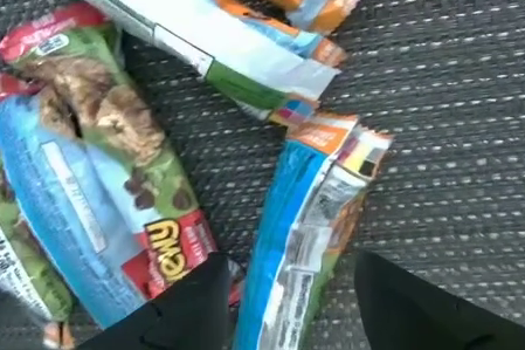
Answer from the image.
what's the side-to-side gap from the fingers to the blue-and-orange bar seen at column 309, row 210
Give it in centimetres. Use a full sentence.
Taken left-right from the claw, the blue-and-orange bar is located 0.3 centimetres right.
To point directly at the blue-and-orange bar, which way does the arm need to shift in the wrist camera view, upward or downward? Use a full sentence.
To line up on the blue-and-orange bar, the camera view shows the gripper should go up.
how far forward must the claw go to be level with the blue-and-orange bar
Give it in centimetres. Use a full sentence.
In the gripper's forward direction, the gap from the tips to the blue-and-orange bar measures 1.0 centimetres.
